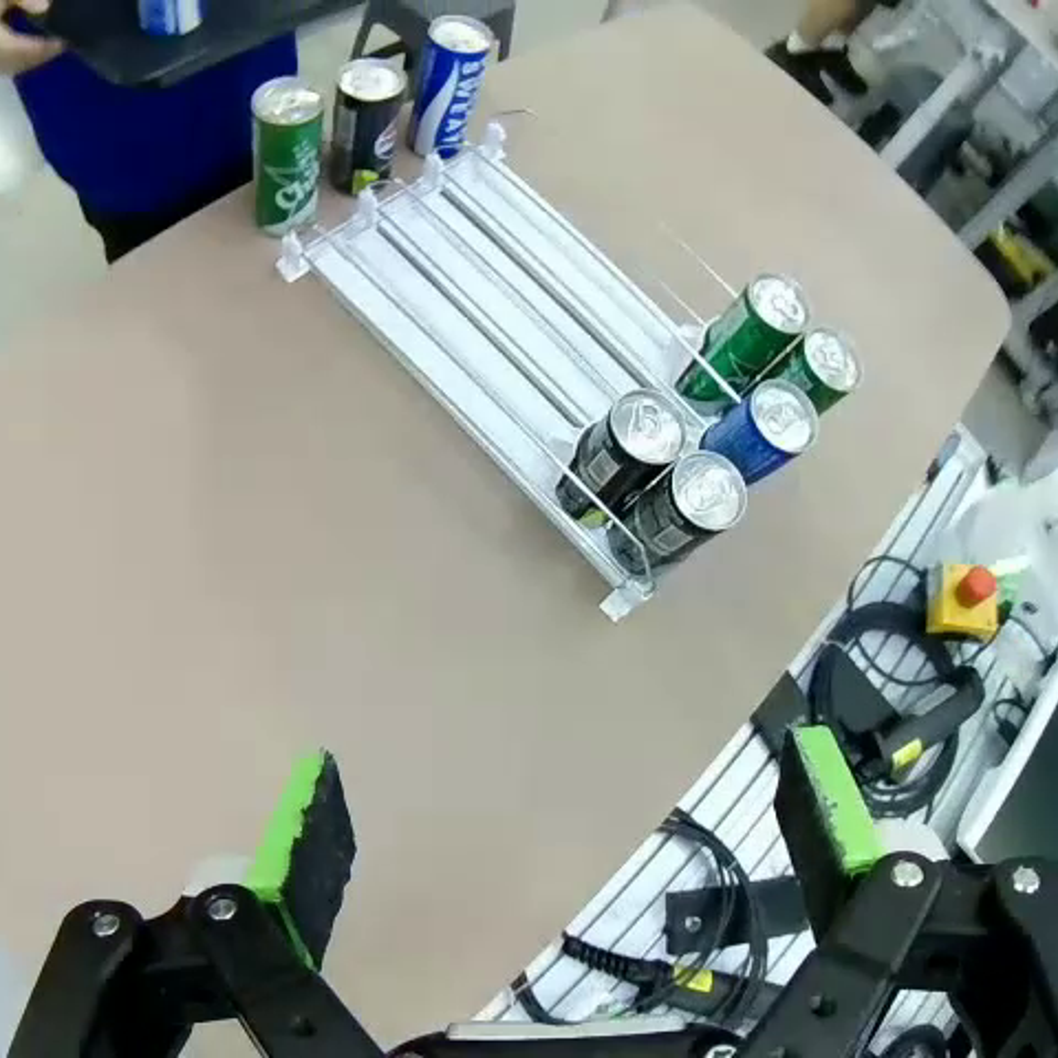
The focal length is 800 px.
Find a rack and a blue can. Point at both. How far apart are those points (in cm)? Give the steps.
Rack: at (499, 307), depth ≈ 62.2 cm
Blue can: at (763, 430), depth ≈ 48.6 cm
Offset across the image ≈ 20.5 cm
Depth offset = 62.2 - 48.6 = 13.6 cm
Distance = √(offset across the image² + depth offset²) = √(20.5² + 13.6²) = 24.6 cm
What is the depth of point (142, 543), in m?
0.506
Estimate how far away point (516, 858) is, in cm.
50.5
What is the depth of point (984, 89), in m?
1.715
